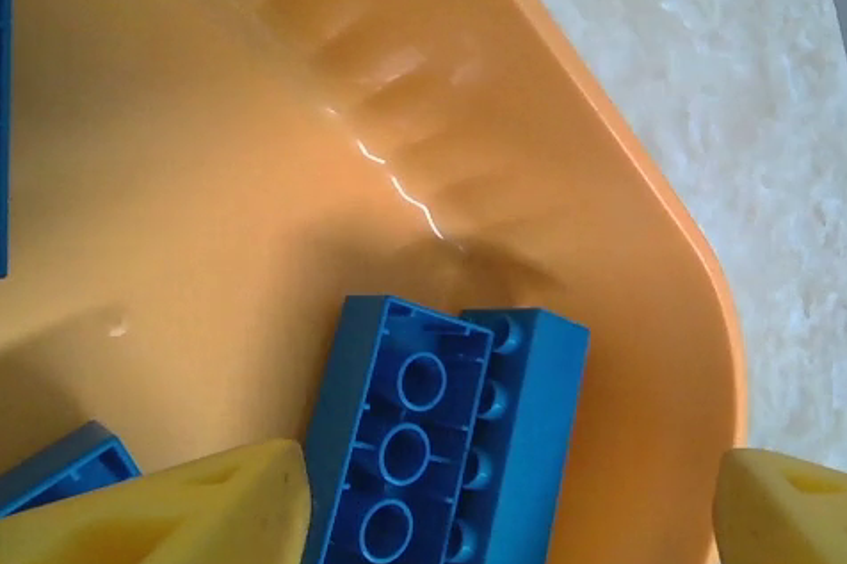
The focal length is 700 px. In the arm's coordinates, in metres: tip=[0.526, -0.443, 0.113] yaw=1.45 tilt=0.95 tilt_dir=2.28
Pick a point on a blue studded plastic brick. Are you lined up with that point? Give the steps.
Blue studded plastic brick: pixel (404, 475)
Where the gripper would land if lowered straight down: (252, 428)
Error right in the image ≈ 0.026 m
Error up in the image ≈ -0.010 m
Image right, in the arm's axes = (cos(yaw), sin(yaw)) = (cos(1.45), sin(1.45)) = (0.121, 0.993)
Image up, in the arm's axes = (-sin(yaw), cos(yaw)) = (-0.993, 0.121)
Move = error right × image right + error up × image up = 0.026 × (0.121, 0.993) + (-0.010) × (-0.993, 0.121) = (0.013, 0.025) m
Goal = tip + move = (0.526, -0.443) + (0.013, 0.025) = (0.539, -0.418) m
Length of the move = √(0.013² + 0.025²) = 0.028 m
Lined up (within 0.02 m)? 0.028 ≥ 0.02, so no
